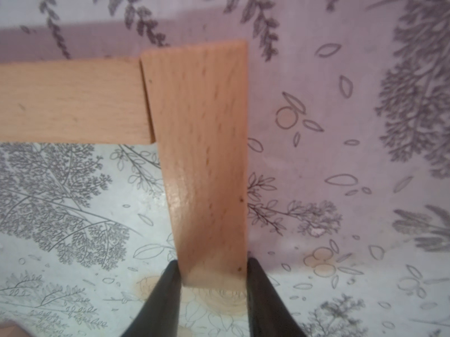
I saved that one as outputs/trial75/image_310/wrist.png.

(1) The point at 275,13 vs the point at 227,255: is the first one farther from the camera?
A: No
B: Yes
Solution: A
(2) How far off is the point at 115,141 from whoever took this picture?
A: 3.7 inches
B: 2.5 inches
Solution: B
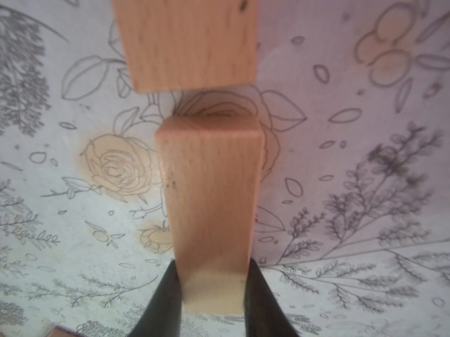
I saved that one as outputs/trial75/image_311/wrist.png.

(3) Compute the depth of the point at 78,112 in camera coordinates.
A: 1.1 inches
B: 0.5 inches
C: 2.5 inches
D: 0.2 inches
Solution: C
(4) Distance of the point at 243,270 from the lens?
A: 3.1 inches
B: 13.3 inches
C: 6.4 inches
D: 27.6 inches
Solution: A
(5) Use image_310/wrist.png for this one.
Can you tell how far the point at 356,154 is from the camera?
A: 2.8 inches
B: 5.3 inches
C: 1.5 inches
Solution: A
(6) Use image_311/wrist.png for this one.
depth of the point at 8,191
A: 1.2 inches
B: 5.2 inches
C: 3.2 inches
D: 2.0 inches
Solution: C
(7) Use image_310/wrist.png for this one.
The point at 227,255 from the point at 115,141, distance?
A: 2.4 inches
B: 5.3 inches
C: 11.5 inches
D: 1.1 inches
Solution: A
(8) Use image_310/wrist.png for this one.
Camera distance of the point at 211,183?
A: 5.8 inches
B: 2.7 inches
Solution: B
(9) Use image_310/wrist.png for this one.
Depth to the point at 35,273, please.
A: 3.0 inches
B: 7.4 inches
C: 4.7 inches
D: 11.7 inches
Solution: C
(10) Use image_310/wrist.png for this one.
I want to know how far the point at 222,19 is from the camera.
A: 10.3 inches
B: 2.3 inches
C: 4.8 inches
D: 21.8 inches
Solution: B
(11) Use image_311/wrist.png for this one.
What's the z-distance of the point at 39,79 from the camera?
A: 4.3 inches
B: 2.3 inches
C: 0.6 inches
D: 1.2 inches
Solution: B
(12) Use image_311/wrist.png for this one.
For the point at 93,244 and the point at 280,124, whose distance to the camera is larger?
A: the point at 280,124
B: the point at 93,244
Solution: B
